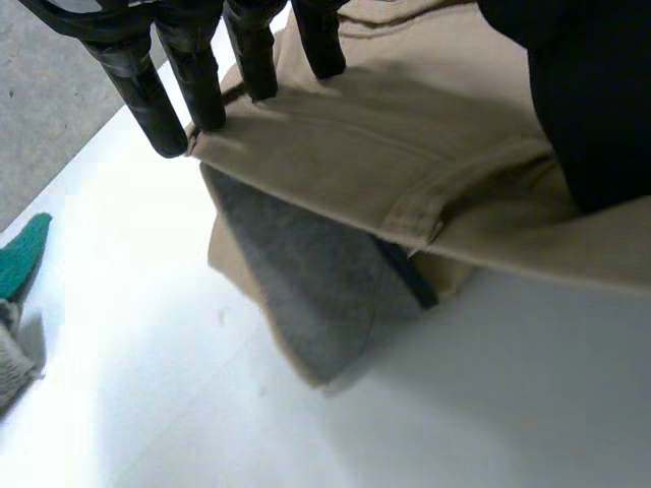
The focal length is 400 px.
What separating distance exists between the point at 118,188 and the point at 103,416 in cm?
24.3

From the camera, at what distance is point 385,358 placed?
133 mm

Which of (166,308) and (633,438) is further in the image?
(166,308)

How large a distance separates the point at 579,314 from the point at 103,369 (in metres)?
0.228

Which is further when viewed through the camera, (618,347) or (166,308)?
(166,308)

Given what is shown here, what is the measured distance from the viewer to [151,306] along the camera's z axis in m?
0.228

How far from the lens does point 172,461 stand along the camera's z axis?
15.8 cm

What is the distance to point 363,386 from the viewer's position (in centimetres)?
13.1

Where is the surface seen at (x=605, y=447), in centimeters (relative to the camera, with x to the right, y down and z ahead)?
(6.5, 4.7, 9.2)

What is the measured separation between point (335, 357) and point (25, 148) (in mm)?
606

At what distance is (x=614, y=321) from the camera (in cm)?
10.4

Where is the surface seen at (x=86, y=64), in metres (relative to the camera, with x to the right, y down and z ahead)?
(-0.326, -0.250, 0.539)

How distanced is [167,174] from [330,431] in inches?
10.36

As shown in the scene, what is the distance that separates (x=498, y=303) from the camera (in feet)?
0.403

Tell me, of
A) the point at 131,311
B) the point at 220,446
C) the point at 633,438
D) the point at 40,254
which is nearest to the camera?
the point at 633,438

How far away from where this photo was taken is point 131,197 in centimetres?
34.0

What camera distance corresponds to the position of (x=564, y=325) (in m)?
0.109

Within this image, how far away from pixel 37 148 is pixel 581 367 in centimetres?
67.2

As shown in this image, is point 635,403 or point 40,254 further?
point 40,254

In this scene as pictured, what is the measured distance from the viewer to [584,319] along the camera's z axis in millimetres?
108

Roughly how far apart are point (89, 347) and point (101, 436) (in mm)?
70

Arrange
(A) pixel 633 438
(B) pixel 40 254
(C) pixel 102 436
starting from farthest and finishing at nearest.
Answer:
(B) pixel 40 254
(C) pixel 102 436
(A) pixel 633 438

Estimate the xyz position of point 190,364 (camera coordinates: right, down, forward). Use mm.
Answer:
(-62, 54, 183)
